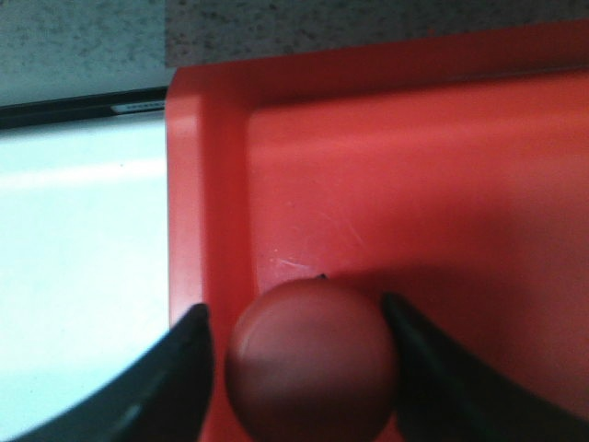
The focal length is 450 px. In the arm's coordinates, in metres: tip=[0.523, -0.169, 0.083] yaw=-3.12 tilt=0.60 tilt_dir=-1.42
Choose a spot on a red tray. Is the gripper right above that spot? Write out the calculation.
Red tray: pixel (418, 168)
Where the gripper would land: (303, 334)
Error right in the picture ≈ 0.043 m
Error up in the picture ≈ 0.062 m
Picture right, in the arm's axes = (cos(yaw), sin(yaw)) = (cos(-3.12), sin(-3.12)) = (-1.000, -0.022)
Picture up, in the arm's axes = (-sin(yaw), cos(yaw)) = (0.022, -1.000)
Move = error right × picture right + error up × picture up = 0.043 × (-1.000, -0.022) + 0.062 × (0.022, -1.000) = (-0.042, -0.063) m
Goal = tip + move = (0.523, -0.169) + (-0.042, -0.063) = (0.481, -0.232) m
Distance to move = √((-0.042)² + (-0.063)²) = 0.076 m
Lined up (within 0.02 m)? 0.076 ≥ 0.02, so no
